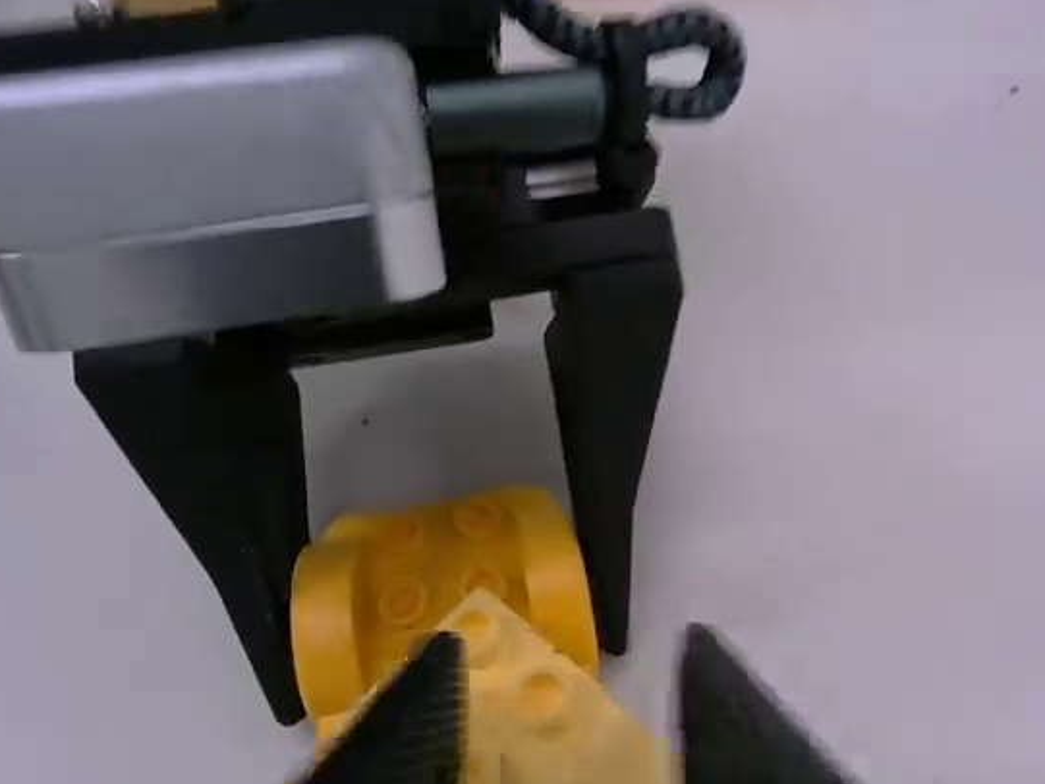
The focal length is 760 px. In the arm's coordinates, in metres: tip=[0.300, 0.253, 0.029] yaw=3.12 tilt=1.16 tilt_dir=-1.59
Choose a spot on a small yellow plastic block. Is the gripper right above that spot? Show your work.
Small yellow plastic block: pixel (383, 576)
Going straight down, the gripper lands at: (572, 729)
Error right in the picture: about -0.038 m
Error up in the picture: about 0.035 m
Picture right, in the arm's axes = (cos(yaw), sin(yaw)) = (cos(3.12), sin(3.12)) = (-1.000, 0.022)
Picture up, in the arm's axes = (-sin(yaw), cos(yaw)) = (-0.022, -1.000)
Move = error right * picture right + error up * picture up = -0.038 * (-1.000, 0.022) + 0.035 * (-0.022, -1.000) = (0.037, -0.036) m
New position = tip + move = (0.300, 0.253) + (0.037, -0.036) = (0.337, 0.217) m
Length of the move = sqrt(0.037^2 + (-0.036)^2) = 0.052 m
Lined up (within 0.02 m)? 0.052 >= 0.02, so no
